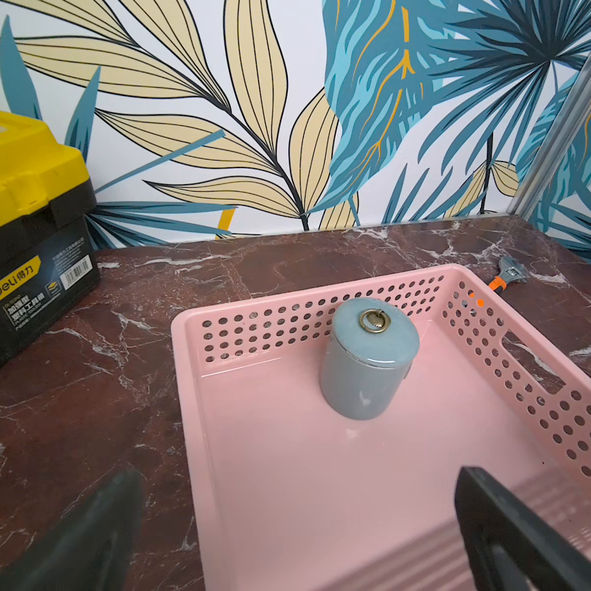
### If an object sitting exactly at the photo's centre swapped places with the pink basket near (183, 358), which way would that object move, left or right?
left

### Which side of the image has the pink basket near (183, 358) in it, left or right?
left

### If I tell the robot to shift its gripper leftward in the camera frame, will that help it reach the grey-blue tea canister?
no

